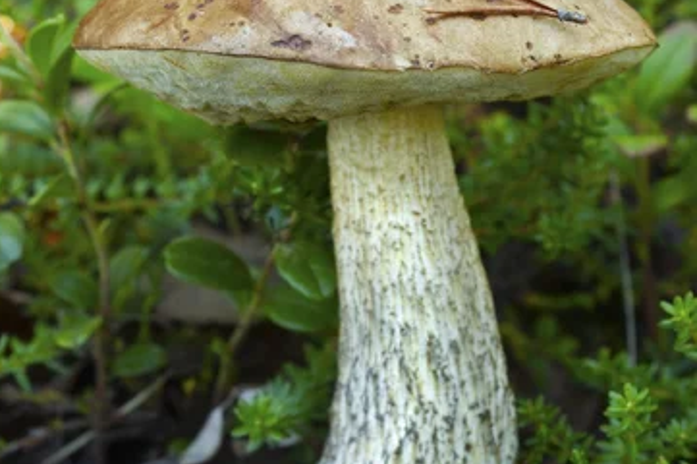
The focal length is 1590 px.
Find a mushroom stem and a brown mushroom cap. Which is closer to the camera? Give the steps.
Mushroom stem: at (408, 360), depth ≈ 30.4 cm
Brown mushroom cap: at (354, 20), depth ≈ 26.2 cm
Compare the depths: 26.2 < 30.4
Closer: brown mushroom cap
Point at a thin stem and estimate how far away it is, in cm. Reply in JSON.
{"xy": [103, 302], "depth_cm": 33.6}
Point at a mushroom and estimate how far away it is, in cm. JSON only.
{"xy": [383, 174], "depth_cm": 30.1}
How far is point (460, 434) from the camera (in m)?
0.305
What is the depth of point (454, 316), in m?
0.306
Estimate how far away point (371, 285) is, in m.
0.305
